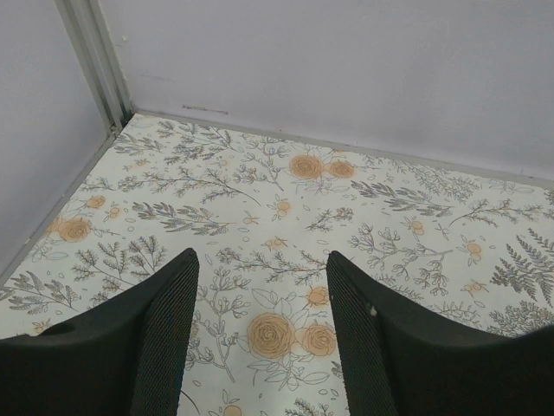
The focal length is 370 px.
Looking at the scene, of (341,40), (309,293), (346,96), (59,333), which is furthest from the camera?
(346,96)

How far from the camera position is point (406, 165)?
1.445 feet

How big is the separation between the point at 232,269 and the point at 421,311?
268mm

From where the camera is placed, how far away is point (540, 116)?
0.393 meters

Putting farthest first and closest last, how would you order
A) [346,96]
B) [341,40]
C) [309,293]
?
[346,96] > [341,40] > [309,293]

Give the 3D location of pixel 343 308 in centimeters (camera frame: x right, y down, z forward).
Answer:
(2.2, 3.3, 12.2)

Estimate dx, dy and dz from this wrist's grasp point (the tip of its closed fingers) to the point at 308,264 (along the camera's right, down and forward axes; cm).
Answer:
(3.5, 3.3, 20.2)

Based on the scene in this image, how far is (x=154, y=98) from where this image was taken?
49.8cm

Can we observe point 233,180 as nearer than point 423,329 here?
No

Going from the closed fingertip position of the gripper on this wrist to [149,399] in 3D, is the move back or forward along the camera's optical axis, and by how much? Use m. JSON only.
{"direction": "back", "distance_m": 0.061}

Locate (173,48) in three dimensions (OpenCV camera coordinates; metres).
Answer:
(-0.121, -0.185, 0.432)

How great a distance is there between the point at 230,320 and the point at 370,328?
0.789 feet

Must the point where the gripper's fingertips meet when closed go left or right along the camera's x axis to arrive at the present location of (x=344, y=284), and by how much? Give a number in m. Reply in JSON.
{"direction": "right", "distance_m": 0.027}

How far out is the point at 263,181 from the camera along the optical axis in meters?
0.416

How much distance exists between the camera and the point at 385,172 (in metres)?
0.432

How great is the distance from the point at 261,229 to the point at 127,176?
168 mm

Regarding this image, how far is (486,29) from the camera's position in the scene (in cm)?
34.2

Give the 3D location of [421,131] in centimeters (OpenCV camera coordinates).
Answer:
(17.1, -9.0, 44.2)

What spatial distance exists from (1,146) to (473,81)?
47.1 centimetres

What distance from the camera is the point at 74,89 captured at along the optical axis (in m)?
0.425

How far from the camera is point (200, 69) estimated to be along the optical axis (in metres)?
0.446

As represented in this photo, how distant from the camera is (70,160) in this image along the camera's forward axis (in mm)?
444

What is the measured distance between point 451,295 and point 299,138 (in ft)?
0.815

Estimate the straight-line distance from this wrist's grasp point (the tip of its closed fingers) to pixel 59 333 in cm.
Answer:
8.6

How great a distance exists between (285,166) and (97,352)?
0.380m

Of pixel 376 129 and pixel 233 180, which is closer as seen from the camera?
pixel 233 180

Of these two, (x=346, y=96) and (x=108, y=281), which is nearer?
(x=108, y=281)
